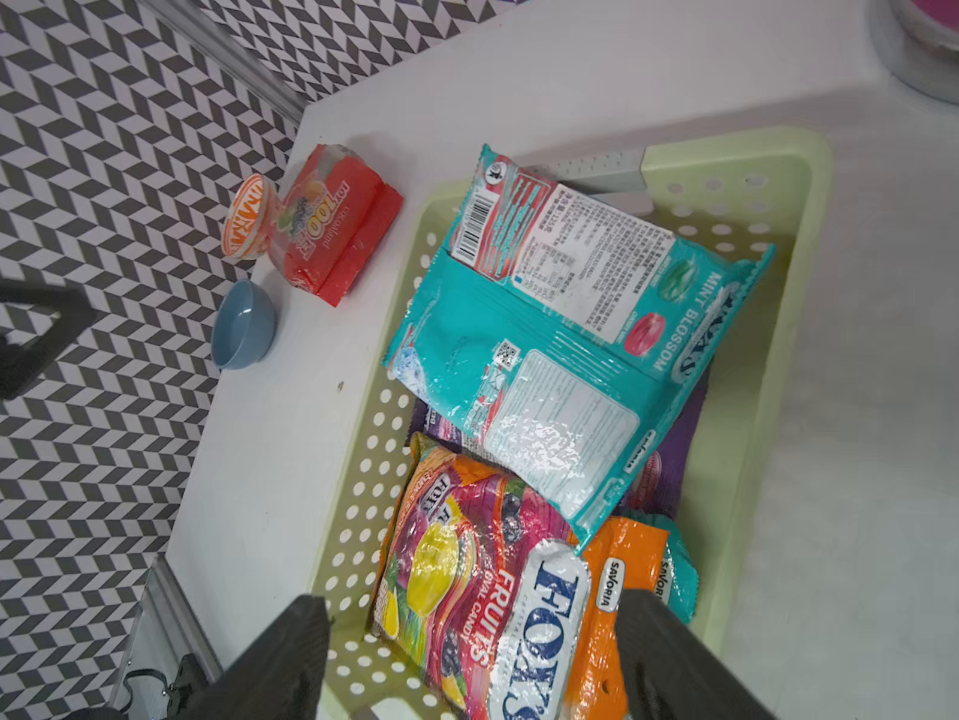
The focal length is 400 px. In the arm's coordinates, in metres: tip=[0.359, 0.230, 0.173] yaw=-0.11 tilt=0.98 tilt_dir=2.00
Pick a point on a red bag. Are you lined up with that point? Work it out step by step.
Red bag: pixel (339, 231)
Where the gripper would land if it went straight down: (618, 569)
Offset right in the image ≈ -0.235 m
Offset up in the image ≈ 0.280 m
Image right, in the arm's axes = (cos(yaw), sin(yaw)) = (cos(-0.11), sin(-0.11)) = (0.994, -0.110)
Image up, in the arm's axes = (-sin(yaw), cos(yaw)) = (0.110, 0.994)
Move = offset right × image right + offset up × image up = -0.235 × (0.994, -0.110) + 0.280 × (0.110, 0.994) = (-0.203, 0.304) m
Goal = tip + move = (0.359, 0.230) + (-0.203, 0.304) = (0.156, 0.534) m
Distance to move = √((-0.203)² + 0.304²) = 0.366 m
Lined up (within 0.02 m)? 0.366 ≥ 0.02, so no
